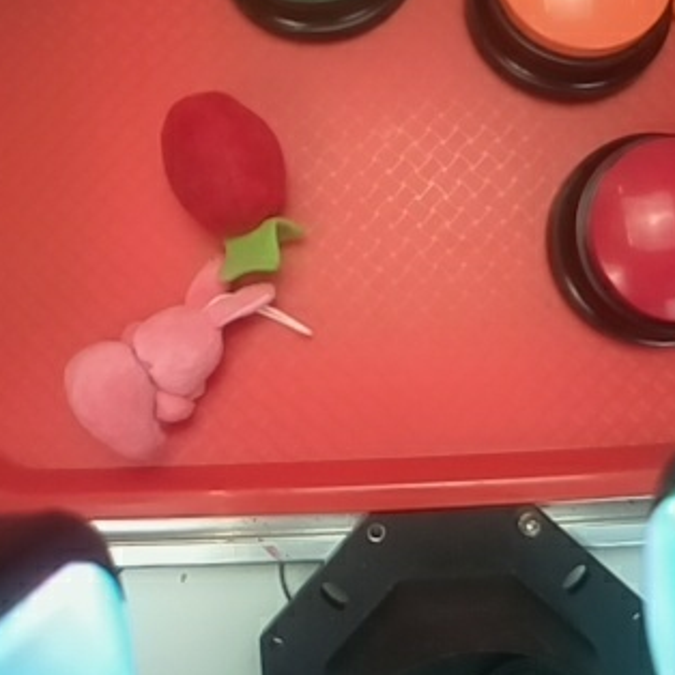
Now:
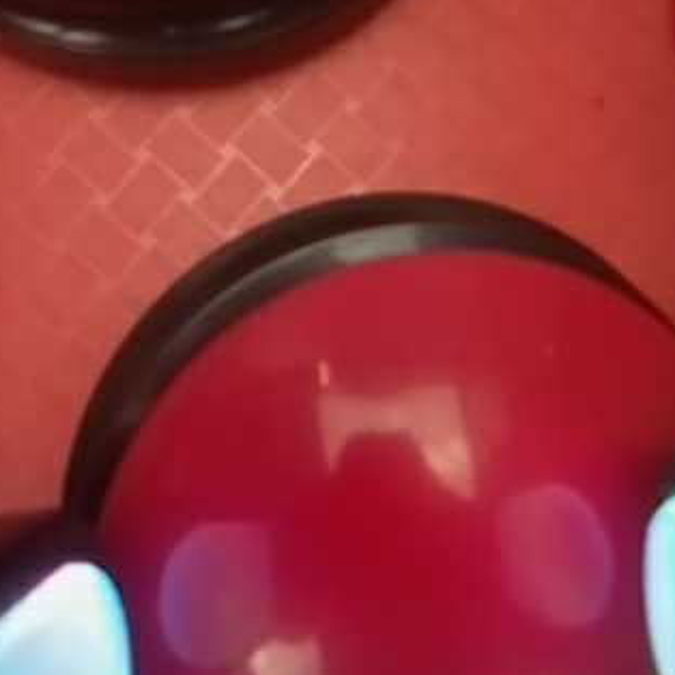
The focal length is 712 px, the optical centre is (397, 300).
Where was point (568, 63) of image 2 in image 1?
out of view
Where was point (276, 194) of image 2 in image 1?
[604, 135]
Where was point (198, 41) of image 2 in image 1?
[588, 87]
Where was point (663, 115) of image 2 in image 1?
out of view
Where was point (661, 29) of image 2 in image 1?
out of view
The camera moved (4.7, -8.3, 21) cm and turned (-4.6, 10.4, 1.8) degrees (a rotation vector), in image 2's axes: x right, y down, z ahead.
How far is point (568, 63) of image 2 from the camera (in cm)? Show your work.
Match in image 1: out of view, so can't triangulate
Depth by eye: about 10.5 cm
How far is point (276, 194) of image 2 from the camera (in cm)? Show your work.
Match in image 1: (604, 135)
Lens distortion: small
Without the rotation = (604, 135) rotated by (4.6, -10.4, -1.8) degrees = (466, 76)
Disparity in x = 466 - 276 = 190 px
Pixels from centre = 466 - 397 = 69 px
Depth = (focal length * move right - pixels from centre * move ahead) / disparity = (712 * 4.7 - 69 * 21) / 190 = (3346.4 - 1449) / 190 = 1897.4 / 190 = 10.0 cm
